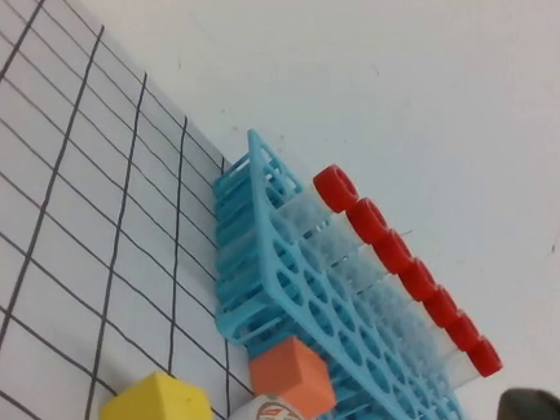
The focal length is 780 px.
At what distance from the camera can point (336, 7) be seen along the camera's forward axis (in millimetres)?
599

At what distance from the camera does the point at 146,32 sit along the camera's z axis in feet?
1.951

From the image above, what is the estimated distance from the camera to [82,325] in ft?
1.127

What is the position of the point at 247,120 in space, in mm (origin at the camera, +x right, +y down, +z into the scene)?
(-26, -73, 644)

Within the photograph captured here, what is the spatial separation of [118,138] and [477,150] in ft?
1.084

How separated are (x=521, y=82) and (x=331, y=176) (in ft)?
0.784

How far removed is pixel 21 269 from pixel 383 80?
0.384 m

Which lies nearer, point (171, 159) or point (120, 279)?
point (120, 279)

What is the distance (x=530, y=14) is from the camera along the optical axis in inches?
24.41

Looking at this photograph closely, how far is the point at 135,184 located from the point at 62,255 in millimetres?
120

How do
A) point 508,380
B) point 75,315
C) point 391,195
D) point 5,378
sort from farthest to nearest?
point 508,380
point 391,195
point 75,315
point 5,378

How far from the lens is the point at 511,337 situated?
0.815 metres

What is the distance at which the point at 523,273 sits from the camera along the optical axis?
76.7 centimetres

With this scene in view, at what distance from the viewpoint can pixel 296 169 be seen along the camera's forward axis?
0.674 metres

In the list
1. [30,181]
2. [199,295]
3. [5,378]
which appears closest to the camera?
[5,378]

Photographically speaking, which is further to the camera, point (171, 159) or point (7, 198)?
point (171, 159)

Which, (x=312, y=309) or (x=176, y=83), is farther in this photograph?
(x=176, y=83)

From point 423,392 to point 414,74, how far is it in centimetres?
24.9

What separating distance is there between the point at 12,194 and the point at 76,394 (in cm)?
10.0

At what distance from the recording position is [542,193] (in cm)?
71.5

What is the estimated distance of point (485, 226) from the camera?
730mm

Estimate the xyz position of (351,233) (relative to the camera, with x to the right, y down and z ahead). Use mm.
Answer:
(47, 15, 517)

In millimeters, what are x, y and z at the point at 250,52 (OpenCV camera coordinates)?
(-23, -121, 612)
